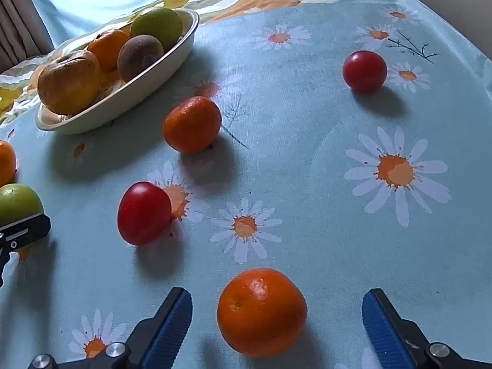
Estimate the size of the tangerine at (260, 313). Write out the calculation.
Real span ~ 3.5 cm
Edges: (229, 282), (292, 345)
Apparent span = sqrt((292 - 229)**2 + (345 - 282)**2) = 89 px
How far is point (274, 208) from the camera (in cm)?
14.9
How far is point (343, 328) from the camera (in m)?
0.117
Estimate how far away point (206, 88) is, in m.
0.207
